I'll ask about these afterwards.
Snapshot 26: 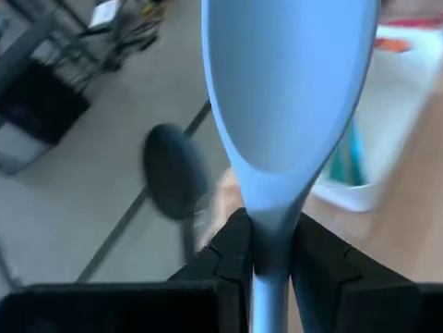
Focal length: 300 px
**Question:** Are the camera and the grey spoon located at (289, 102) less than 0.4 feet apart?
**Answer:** Yes

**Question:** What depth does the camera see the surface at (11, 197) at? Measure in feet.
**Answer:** 8.0 feet

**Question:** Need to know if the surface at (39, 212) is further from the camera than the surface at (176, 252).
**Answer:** Yes

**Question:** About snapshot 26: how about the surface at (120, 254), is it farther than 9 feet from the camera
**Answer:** No

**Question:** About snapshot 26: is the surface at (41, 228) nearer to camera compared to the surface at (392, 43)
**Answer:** No

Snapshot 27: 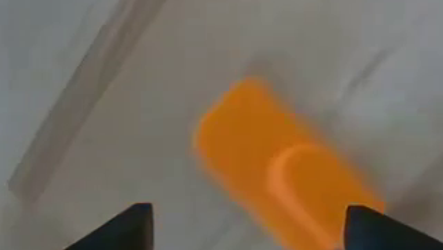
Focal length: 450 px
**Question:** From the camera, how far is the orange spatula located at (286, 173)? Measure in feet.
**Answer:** 0.4 feet

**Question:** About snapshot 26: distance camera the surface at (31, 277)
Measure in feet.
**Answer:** 6.2 feet

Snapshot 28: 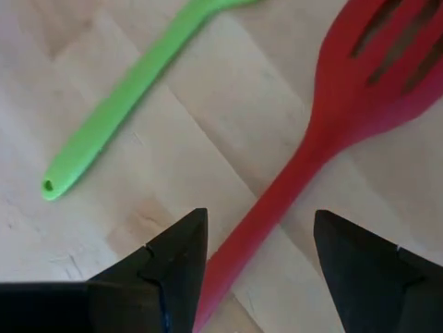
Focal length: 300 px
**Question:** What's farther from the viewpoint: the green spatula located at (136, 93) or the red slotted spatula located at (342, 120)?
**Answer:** The green spatula

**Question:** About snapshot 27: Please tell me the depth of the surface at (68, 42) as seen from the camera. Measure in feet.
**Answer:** 0.5 feet

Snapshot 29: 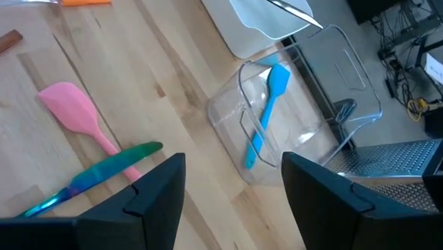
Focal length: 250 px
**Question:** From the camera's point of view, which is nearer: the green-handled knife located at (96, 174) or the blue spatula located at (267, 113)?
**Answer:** The green-handled knife

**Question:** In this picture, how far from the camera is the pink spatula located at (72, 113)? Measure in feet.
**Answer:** 0.9 feet

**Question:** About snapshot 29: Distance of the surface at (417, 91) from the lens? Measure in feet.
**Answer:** 8.7 feet

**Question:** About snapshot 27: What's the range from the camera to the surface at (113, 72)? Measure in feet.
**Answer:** 0.5 feet

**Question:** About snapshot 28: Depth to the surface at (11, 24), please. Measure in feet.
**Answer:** 0.6 feet

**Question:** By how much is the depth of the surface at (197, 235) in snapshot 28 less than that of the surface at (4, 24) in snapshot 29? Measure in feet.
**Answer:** 0.6 feet

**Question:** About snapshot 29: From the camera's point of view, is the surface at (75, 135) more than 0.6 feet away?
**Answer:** Yes

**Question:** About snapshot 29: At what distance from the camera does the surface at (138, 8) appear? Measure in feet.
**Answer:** 1.2 feet

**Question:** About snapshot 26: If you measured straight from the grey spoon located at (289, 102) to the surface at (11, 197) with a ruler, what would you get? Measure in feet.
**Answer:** 9.4 feet

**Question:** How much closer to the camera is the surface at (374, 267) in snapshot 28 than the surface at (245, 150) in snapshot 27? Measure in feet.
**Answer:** 0.2 feet

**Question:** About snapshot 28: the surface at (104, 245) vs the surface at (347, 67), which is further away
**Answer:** The surface at (104, 245)

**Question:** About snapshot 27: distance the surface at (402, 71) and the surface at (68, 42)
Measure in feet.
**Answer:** 0.3 feet

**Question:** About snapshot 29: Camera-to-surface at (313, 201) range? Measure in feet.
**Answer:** 0.3 feet

